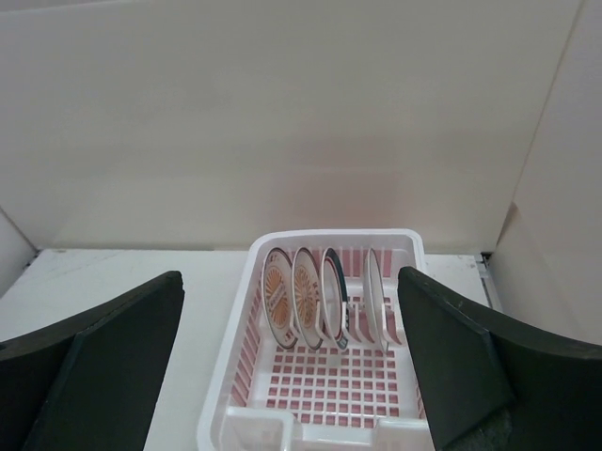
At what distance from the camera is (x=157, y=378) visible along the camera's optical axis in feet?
0.402

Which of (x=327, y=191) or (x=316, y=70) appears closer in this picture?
(x=316, y=70)

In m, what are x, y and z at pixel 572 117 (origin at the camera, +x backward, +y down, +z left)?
(-0.536, -0.161, -0.394)

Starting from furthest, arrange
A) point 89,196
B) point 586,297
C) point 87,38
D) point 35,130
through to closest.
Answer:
point 89,196 > point 35,130 > point 87,38 > point 586,297

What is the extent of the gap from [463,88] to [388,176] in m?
0.204

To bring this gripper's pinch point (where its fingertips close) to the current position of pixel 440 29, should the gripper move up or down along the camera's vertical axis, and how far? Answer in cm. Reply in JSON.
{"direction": "up", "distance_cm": 31.4}

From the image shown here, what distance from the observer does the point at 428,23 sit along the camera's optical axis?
54.2cm

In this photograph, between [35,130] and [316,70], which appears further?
[35,130]

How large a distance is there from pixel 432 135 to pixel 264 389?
0.531m

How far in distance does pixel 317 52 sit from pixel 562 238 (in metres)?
0.479

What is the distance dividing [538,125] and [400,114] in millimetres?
235

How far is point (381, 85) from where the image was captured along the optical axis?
611 mm

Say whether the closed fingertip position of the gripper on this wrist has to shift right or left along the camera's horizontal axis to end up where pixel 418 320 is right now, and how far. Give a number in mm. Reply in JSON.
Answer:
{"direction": "right", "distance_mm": 43}

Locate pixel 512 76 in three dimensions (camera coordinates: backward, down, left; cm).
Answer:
(-57.9, -23.9, -33.0)

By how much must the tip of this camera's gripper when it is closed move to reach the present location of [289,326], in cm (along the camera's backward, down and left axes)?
(-49.3, 15.1, 1.8)

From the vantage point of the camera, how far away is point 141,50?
0.615 m

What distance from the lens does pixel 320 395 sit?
2.006 feet

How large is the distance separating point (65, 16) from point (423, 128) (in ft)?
2.041

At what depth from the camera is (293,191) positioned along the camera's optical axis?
0.781 metres

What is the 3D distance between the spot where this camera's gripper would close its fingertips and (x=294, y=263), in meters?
0.489

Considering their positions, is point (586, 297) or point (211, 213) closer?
point (586, 297)

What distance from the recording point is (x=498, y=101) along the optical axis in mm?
609

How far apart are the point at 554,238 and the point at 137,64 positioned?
749 millimetres

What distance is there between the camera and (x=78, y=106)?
0.699m

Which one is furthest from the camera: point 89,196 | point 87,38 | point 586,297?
point 89,196

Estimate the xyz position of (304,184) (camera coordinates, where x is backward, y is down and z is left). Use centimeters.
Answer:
(-76.7, -9.0, -0.3)

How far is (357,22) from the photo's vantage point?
1.808 feet
